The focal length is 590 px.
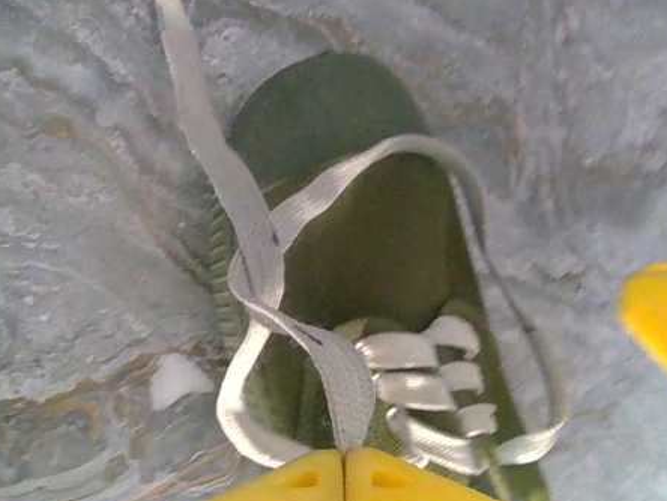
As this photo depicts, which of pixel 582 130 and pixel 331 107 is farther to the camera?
pixel 582 130

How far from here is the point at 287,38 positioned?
0.771ft

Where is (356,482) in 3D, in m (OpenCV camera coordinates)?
(0.003, 0.030, 0.077)

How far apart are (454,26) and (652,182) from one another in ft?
0.57

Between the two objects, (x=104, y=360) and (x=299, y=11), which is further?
(x=299, y=11)

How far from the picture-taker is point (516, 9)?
309 millimetres

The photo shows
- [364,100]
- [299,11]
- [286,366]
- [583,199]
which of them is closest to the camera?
[286,366]

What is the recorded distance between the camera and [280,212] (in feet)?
0.56

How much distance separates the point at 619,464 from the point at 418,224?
0.726ft

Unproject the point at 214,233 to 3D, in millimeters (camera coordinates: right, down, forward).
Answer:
(-42, -6, 210)

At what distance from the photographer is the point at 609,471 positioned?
32.0 centimetres

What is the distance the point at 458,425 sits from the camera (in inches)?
6.71

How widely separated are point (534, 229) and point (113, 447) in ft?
0.73

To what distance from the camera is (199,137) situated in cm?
21.1

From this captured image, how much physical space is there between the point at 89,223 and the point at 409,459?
125 mm

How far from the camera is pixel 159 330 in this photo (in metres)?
0.20

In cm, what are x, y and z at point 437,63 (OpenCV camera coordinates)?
(4.9, -8.7, 27.7)

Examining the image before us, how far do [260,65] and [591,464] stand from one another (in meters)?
0.26

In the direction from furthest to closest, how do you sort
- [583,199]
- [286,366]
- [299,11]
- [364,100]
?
[583,199] > [299,11] > [364,100] > [286,366]

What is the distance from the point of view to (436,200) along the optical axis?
0.679ft

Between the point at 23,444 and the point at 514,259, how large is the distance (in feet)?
0.74

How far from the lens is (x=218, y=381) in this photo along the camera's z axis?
0.685 ft

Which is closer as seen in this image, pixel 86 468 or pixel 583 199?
pixel 86 468
